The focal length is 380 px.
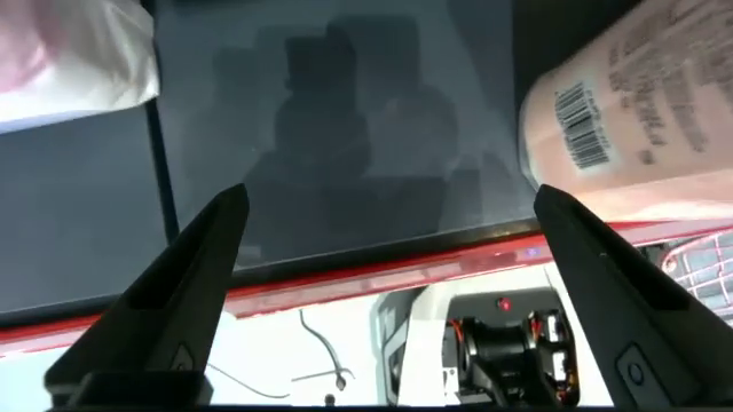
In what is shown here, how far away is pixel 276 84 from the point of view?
18.2 centimetres

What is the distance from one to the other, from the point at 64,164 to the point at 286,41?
0.400ft

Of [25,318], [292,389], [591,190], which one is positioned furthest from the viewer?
[292,389]

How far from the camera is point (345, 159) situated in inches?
7.13

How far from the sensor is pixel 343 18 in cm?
18.3

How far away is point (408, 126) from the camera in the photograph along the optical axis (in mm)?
182

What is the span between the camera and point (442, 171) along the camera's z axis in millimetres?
182

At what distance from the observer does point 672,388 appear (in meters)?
0.069

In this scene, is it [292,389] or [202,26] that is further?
[292,389]

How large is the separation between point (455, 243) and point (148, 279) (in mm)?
135

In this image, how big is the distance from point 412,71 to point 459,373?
0.886 metres

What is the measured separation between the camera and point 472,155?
182 mm

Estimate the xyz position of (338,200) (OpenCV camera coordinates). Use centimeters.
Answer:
(-1.4, -0.6, 18.0)

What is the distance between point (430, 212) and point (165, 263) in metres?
0.121

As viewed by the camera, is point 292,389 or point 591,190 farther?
point 292,389

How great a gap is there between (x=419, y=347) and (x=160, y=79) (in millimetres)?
837

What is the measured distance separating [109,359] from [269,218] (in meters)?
0.115

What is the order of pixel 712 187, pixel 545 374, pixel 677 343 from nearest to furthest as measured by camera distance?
pixel 677 343, pixel 712 187, pixel 545 374

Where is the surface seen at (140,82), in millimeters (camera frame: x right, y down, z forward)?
(-102, -58, 166)

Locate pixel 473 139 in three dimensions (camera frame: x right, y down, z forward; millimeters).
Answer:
(52, -36, 182)

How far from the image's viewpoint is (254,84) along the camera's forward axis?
0.596ft

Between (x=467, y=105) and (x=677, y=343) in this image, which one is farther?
(x=467, y=105)

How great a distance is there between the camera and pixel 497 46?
184 mm
